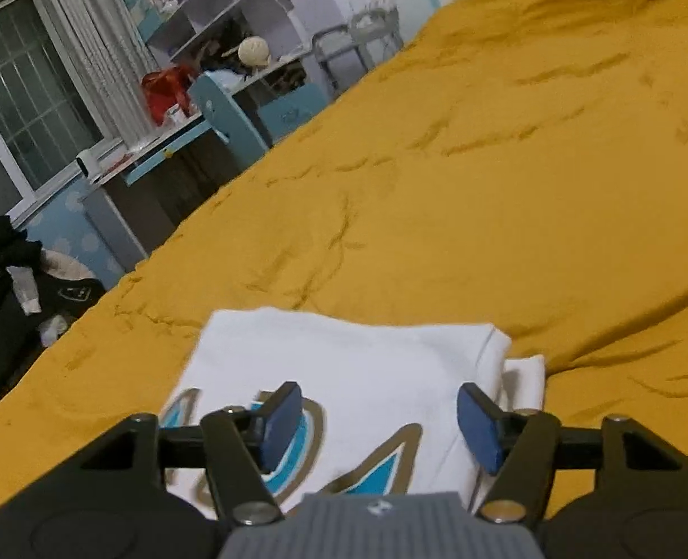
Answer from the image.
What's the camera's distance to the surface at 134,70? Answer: Estimated at 230.7 centimetres.
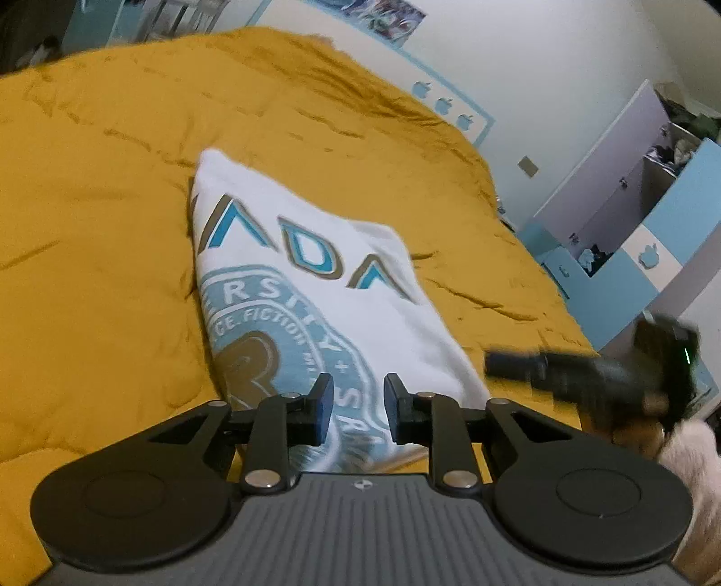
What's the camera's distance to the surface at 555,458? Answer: Estimated at 6.2 centimetres.
